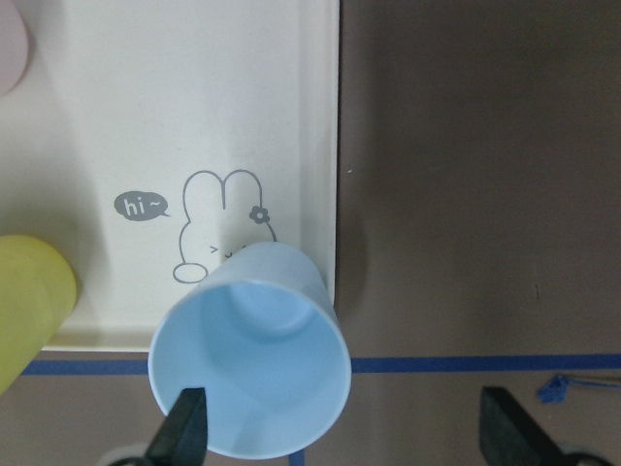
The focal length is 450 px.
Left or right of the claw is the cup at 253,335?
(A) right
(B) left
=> (B)
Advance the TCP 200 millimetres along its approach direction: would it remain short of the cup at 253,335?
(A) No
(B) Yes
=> (A)
